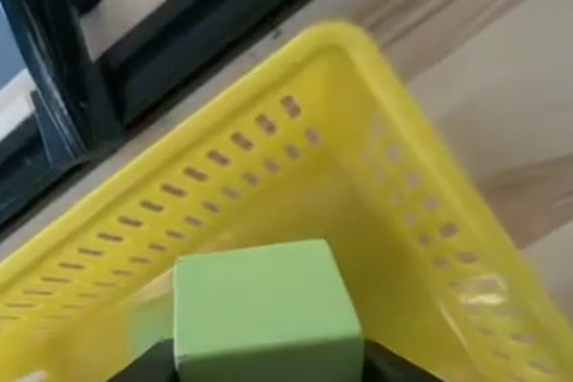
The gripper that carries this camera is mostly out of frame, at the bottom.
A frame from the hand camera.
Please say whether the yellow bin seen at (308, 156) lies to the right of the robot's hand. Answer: yes
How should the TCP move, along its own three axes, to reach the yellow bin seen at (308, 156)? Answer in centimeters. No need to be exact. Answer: 1 to the right, 3 up, 7 forward
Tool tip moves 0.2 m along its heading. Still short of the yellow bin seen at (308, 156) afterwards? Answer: no
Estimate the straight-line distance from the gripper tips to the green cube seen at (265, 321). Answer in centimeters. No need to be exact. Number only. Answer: 2
